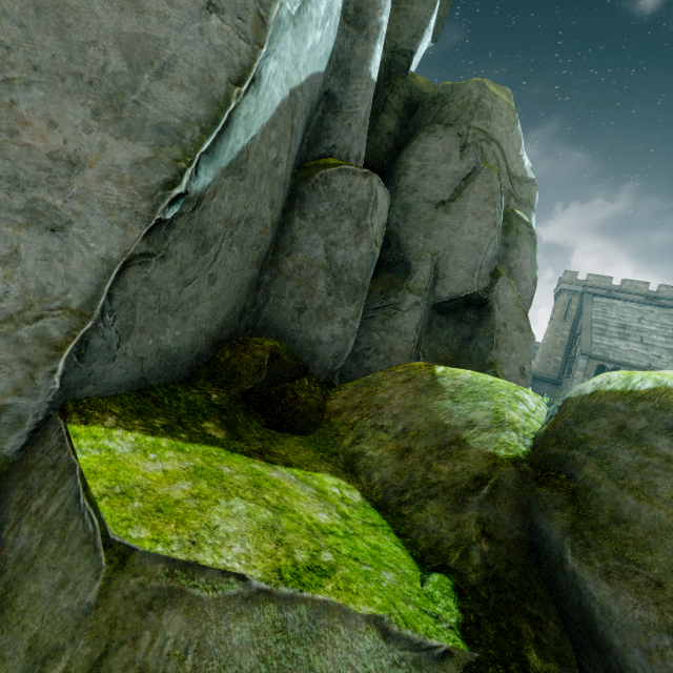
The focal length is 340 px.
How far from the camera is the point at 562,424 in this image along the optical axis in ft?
9.96

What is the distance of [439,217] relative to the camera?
7.32 meters

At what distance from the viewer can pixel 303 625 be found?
1643 mm

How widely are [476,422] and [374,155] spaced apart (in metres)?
7.36

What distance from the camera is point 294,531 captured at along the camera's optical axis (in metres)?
2.16

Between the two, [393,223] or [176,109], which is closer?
[176,109]

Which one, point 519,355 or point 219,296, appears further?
point 519,355

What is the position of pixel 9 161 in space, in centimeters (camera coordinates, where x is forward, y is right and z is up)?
(233, -226, 121)

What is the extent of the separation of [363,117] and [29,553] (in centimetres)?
689

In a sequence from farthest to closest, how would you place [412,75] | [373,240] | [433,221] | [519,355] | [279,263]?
1. [412,75]
2. [433,221]
3. [519,355]
4. [373,240]
5. [279,263]

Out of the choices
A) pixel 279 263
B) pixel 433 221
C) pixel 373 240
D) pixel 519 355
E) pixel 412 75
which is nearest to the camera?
pixel 279 263

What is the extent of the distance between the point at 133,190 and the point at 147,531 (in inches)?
90.8

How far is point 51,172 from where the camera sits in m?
2.39

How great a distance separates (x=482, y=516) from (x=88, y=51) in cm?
454

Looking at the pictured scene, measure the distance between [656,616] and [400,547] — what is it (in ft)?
4.67

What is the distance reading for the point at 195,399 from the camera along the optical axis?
3477 millimetres

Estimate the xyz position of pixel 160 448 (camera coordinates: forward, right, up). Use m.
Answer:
(2.44, -1.27, -0.81)

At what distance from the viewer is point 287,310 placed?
502 centimetres

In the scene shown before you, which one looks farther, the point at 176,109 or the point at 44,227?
the point at 176,109

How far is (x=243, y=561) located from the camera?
174 cm

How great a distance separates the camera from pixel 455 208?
23.9ft

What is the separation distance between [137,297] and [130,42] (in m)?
1.89

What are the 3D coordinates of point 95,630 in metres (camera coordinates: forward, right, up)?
(1.42, -1.02, -1.24)
